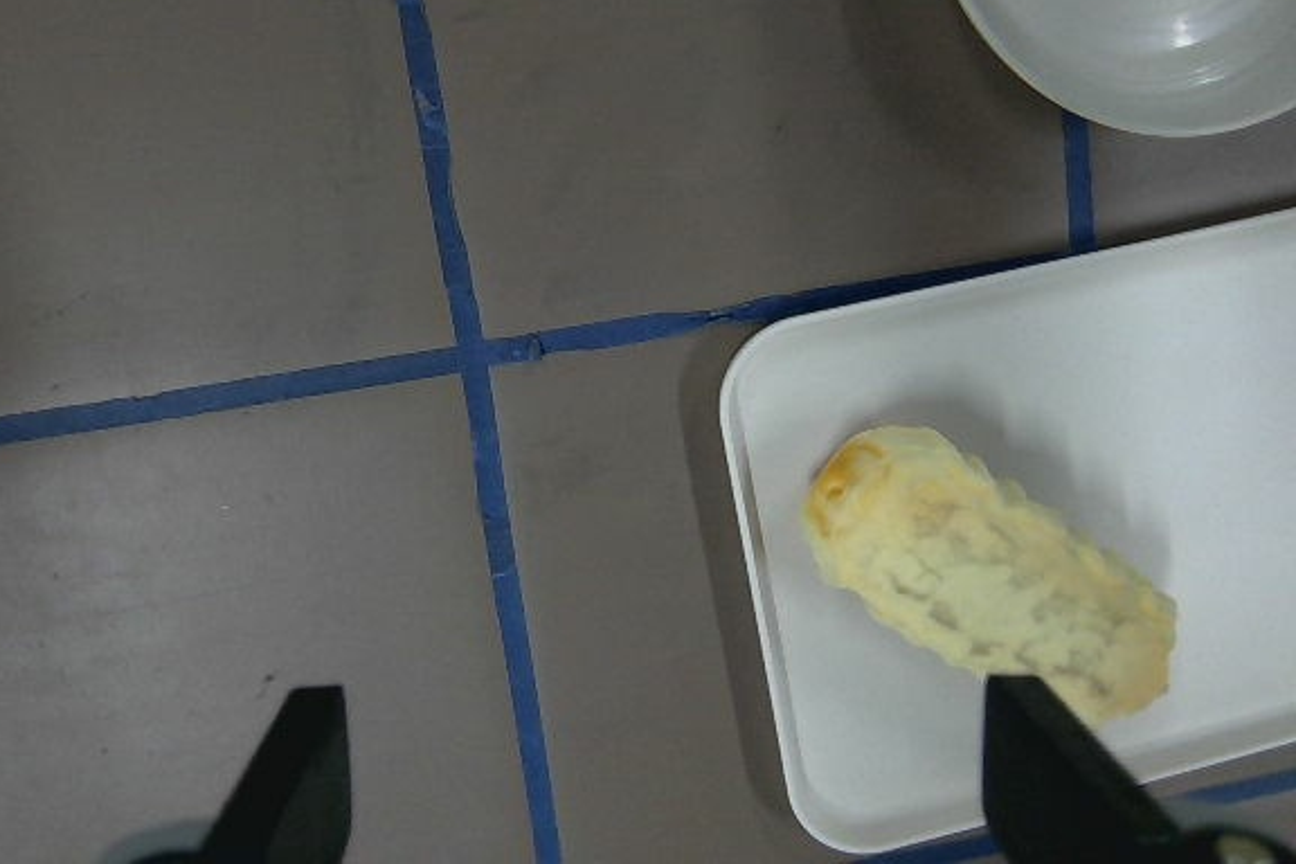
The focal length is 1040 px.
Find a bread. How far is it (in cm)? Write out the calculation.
Location: (952, 559)
Endpoints: (824, 470), (1160, 693)
Size in the image = sqrt((1160 - 824)^2 + (693 - 470)^2) = 403 px
True size: about 14.9 cm
Depth = focal length * true size / size in the image = 1040 * 14.9 / 403 = 38.5 cm
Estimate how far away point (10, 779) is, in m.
0.388
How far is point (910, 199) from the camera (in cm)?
39.3
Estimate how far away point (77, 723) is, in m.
0.387
